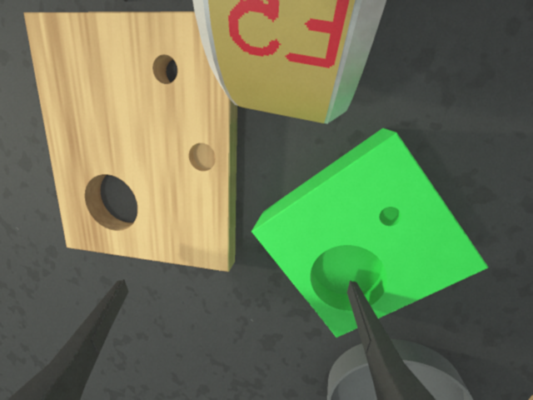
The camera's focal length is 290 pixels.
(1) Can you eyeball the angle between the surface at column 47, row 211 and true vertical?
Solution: 90°.
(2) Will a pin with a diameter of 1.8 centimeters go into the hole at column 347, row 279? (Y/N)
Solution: Y.
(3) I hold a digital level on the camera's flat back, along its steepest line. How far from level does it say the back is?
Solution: 21°.
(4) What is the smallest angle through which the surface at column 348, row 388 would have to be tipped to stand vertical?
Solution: 90°.
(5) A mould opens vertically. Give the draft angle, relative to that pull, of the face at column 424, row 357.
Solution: 3°.
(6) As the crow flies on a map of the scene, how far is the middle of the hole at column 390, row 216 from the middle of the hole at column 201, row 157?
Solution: 8.1 centimeters.
